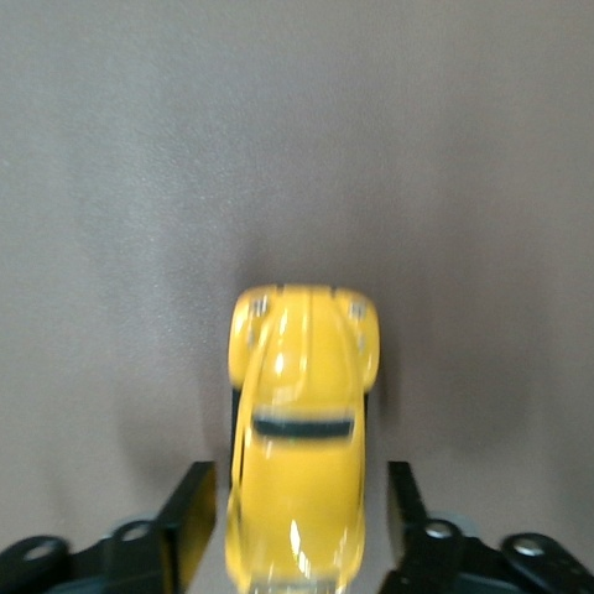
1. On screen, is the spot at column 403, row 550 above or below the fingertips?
below
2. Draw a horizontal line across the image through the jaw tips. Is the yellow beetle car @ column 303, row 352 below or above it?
above
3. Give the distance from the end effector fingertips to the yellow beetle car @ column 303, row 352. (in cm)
5.8 cm
